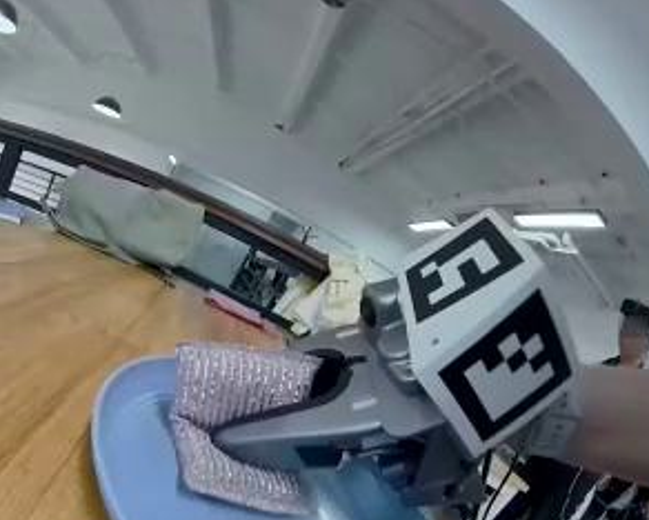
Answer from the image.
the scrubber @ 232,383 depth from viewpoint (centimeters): 18
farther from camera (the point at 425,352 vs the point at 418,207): point at 418,207
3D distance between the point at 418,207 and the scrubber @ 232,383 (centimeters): 669
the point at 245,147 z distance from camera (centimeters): 567
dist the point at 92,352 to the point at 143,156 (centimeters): 608
